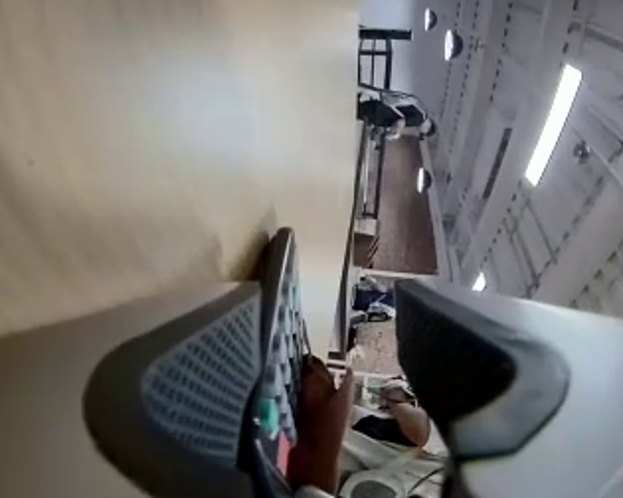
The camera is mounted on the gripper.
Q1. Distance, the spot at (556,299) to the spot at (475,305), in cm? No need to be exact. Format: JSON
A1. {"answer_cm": 368}

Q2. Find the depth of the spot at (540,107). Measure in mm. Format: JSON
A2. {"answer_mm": 2533}

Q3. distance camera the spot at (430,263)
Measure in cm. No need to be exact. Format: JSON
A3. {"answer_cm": 457}

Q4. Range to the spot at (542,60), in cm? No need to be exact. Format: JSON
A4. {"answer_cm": 229}

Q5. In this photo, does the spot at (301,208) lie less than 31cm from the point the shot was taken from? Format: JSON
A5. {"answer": true}

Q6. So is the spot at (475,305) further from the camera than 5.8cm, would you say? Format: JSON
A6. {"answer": true}

